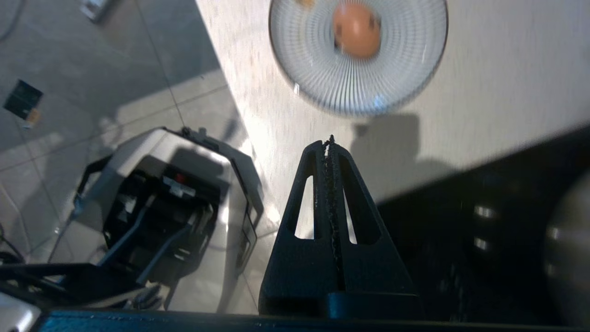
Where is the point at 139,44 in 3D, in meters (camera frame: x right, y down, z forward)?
(-0.593, -0.466, 1.126)

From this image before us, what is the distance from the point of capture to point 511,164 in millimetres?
334

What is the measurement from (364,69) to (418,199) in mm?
158

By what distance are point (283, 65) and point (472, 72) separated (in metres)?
0.210

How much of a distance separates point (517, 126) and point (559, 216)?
11.1cm

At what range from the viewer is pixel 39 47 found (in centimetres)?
111.9

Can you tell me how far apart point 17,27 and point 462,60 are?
1524 mm

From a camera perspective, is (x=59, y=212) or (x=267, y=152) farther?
(x=59, y=212)

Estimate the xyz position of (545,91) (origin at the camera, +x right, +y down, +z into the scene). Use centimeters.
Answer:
(27.9, -8.3, 32.8)

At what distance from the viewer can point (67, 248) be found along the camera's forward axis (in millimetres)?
972

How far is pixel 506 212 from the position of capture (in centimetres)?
33.8

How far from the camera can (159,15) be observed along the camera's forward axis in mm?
1133

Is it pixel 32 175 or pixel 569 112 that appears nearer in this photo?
pixel 569 112

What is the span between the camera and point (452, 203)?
338mm

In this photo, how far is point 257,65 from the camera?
0.327 m

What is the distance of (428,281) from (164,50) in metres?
1.164

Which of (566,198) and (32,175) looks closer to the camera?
(566,198)

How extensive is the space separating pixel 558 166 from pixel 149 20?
1.298 meters

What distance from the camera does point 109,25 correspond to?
3.714ft

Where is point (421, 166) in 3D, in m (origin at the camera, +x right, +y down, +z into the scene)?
(0.142, 0.000, 0.335)

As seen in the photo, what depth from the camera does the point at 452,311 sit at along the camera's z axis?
0.349 meters
